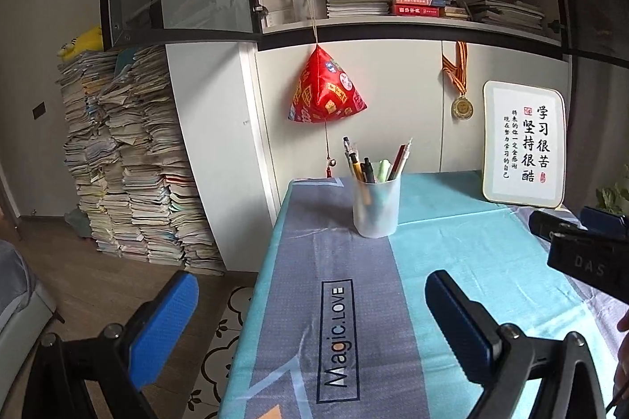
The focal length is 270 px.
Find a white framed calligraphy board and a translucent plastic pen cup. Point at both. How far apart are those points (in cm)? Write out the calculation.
White framed calligraphy board: pixel (525, 120), depth ~ 39.9 cm
Translucent plastic pen cup: pixel (376, 202), depth ~ 37.7 cm
Gap across the image ~ 35.6 cm
Depth gap = 39.9 - 37.7 = 2.2 cm
Straight-line distance = sqrt(gap across the image**2 + depth gap**2) = sqrt(35.6**2 + 2.2**2) = 35.7 cm
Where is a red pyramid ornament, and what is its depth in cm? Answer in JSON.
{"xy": [327, 96], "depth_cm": 56.9}
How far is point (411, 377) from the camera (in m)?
0.20
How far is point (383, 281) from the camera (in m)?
0.33
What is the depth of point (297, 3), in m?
0.63
